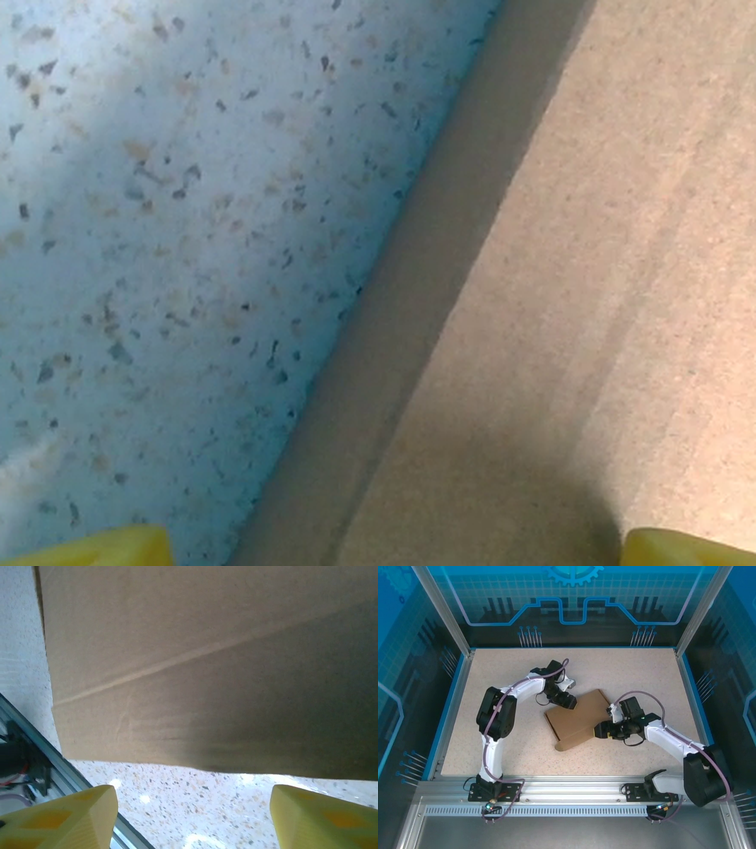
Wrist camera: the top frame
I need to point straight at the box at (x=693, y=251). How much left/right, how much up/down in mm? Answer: right 41, then up 39
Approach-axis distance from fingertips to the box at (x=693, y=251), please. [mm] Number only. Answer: 19
